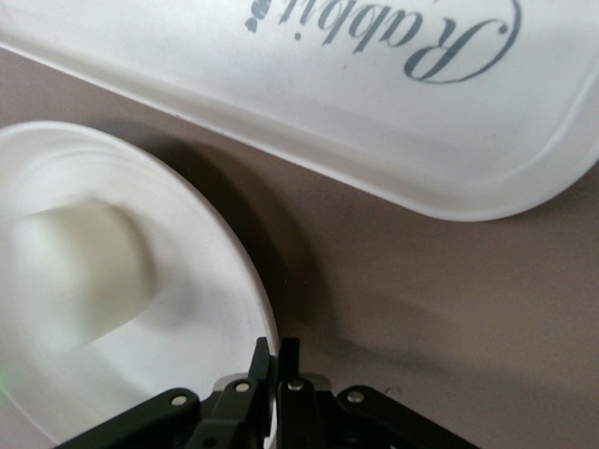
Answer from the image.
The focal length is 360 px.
Q1. Distance of the plate at pixel (201,309) from the lens? (Unit: mm) A rough figure will do. Digits only.
A1. 178

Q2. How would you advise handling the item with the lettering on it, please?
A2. Grip it gently by its raised rim and keep it level.

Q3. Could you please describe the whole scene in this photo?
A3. A white rectangular tray with grey decorative lettering and a round white dish sit on a brownish surface. A blurry, pale, rounded object rests in the round dish. The black jaws of a gripper are visible at the bottom edge, over the rim of the dish.

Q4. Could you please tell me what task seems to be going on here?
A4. Possibly grasping or moving tableware

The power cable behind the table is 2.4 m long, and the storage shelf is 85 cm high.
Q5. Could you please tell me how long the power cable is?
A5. The power cable is 2.4 m long.

